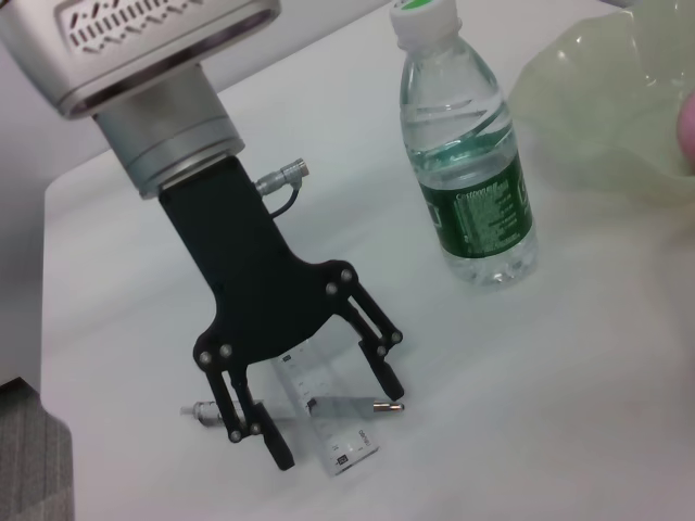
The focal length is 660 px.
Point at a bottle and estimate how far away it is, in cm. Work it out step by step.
Pixel: (469, 185)
Endpoints: (406, 151), (512, 129)
Size in pixels = sqrt((512 - 406)**2 + (151 - 129)**2) = 108 px
True size ~ 5.8 cm
Distance from the camera = focal length * true size / size in pixels = 660 * 5.8 / 108 = 35.4 cm
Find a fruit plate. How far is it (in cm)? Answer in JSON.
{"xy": [608, 98], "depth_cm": 49.9}
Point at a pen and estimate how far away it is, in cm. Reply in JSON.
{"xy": [364, 408], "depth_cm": 37.3}
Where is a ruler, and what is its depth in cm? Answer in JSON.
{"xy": [331, 418], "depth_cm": 38.1}
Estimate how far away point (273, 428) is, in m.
0.343
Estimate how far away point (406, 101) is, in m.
0.353
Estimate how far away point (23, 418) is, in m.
1.514
